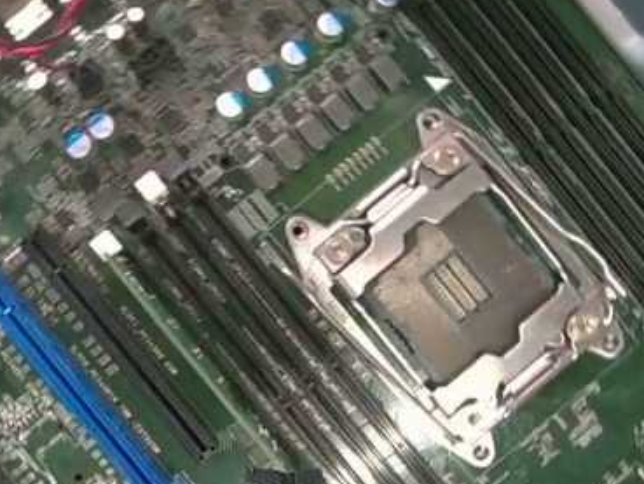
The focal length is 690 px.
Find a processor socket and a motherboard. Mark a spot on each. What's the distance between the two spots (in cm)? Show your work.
Processor socket: pixel (452, 278), depth ≈ 22.4 cm
Motherboard: pixel (344, 212), depth ≈ 22.5 cm
Gap across the image ≈ 4.1 cm
Depth gap = 22.5 - 22.4 = 0.1 cm
Distance = sqrt(gap across the image^2 + depth gap^2) = sqrt(4.1^2 + 0.1^2) = 4.1 cm
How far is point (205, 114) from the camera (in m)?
0.225
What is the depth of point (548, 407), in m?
0.226
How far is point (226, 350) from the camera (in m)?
0.224
